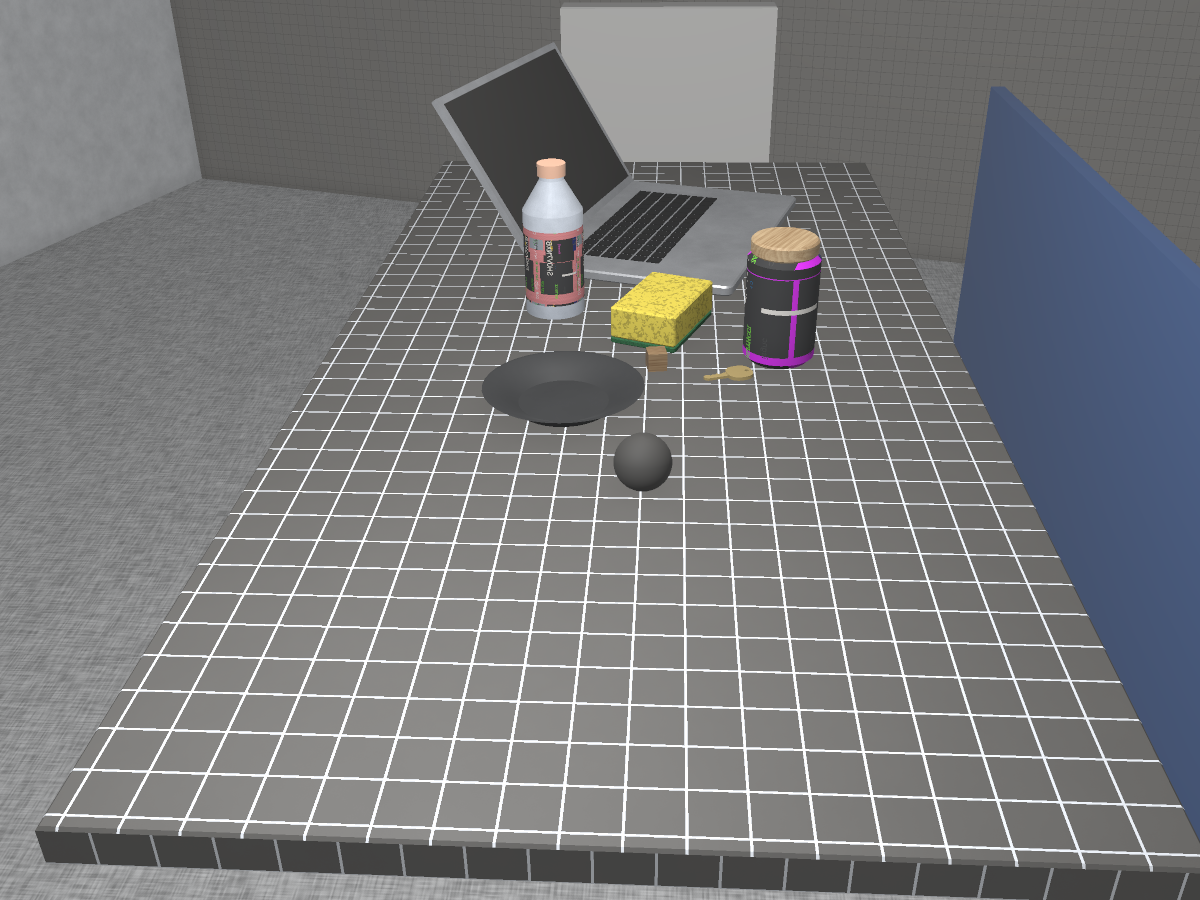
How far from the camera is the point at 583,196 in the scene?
1552 mm

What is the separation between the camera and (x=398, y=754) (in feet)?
2.33

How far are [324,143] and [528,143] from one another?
9.109 ft

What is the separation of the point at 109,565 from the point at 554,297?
1.28 m

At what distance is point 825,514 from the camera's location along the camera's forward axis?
3.080 feet

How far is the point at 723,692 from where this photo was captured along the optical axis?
2.482 feet

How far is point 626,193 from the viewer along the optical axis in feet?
5.38

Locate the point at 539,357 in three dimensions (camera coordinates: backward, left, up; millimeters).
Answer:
(-1158, 59, 91)

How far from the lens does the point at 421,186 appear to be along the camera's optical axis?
3982mm

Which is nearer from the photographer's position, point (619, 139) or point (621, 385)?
point (621, 385)

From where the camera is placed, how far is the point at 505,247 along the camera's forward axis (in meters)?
1.49

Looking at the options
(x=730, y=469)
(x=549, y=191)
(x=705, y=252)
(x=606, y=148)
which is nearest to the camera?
(x=730, y=469)

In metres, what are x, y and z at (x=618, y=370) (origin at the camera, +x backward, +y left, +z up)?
(-1.136, -0.018, 0.077)

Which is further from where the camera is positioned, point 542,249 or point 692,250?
point 692,250

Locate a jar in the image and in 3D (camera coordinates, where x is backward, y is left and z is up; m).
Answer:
(781, 297), at (-1.128, -0.174, 0.146)

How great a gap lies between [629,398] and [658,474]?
15.3cm

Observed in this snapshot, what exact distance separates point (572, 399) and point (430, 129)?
9.788ft

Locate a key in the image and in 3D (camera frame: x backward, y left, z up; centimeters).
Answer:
(732, 374), at (-115.4, -13.0, 7.4)

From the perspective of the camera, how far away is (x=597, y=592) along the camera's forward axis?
852mm
